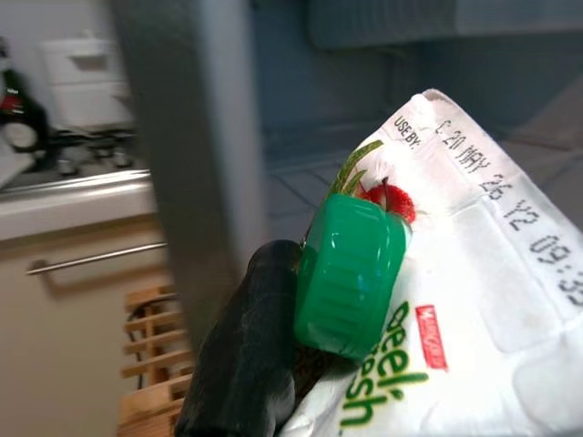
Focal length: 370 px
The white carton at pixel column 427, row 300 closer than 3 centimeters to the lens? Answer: No.
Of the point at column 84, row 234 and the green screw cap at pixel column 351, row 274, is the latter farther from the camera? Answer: No.
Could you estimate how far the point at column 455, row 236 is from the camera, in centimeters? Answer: 6.5
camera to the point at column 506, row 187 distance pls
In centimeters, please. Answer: 6.4
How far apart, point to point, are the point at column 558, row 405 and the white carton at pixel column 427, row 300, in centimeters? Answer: 2.8
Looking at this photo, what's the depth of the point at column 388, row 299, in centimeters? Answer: 6.1
